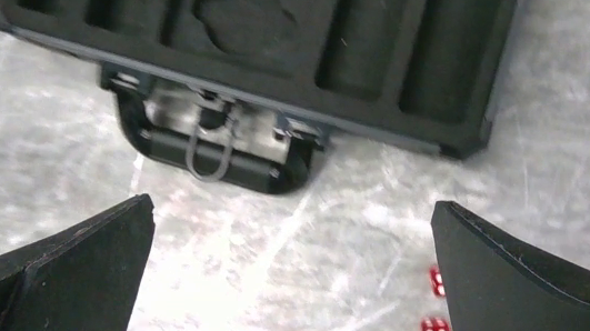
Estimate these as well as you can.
> In this image, is the small red die at (x=436, y=330) less than 5.4 inches from the tips of the fingers? (yes/no)
no
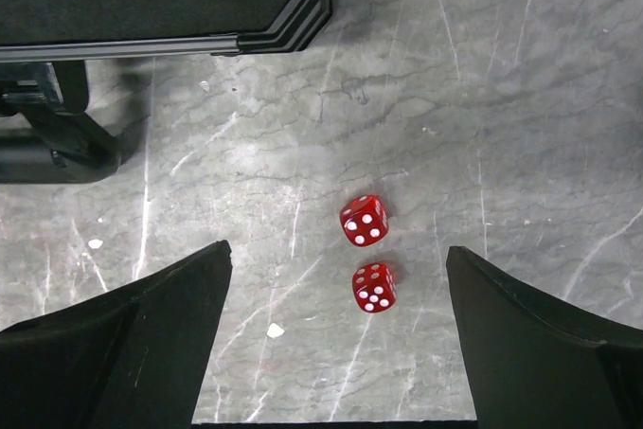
> In this image, is the small red die at (x=364, y=216) less than 3 inches from the tips of the fingers? (yes/no)
yes
